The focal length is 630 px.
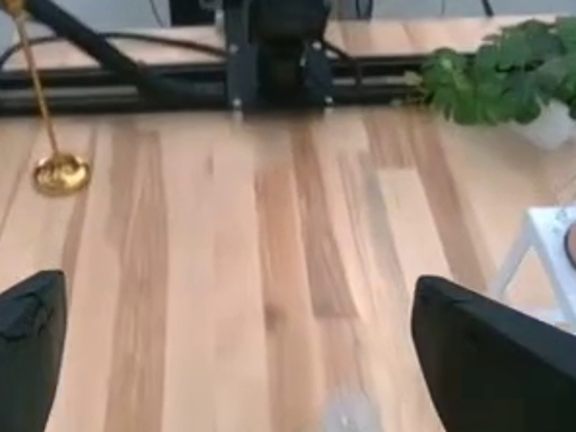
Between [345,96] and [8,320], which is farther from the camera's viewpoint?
[345,96]

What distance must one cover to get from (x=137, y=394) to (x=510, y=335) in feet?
1.58

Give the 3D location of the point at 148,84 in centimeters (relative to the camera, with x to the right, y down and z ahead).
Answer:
(-16.6, -15.7, 73.5)

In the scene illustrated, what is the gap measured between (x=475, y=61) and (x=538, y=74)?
6.5cm

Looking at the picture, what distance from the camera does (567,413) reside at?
3.02 inches

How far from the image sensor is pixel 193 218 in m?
0.66

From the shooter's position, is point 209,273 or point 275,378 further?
point 209,273

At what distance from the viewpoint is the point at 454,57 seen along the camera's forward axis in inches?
29.50

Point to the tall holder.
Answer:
[37, 92]

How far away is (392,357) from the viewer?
567 millimetres

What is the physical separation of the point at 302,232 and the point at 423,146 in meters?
0.20

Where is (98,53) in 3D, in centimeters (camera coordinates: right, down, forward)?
(-21.6, -18.6, 69.2)

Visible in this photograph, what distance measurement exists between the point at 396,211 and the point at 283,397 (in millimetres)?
244

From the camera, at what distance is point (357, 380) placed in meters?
0.55

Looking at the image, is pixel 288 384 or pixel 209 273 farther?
pixel 209 273

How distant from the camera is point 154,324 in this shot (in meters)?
0.57

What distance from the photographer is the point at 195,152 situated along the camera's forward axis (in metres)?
0.73

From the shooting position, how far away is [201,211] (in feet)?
2.19
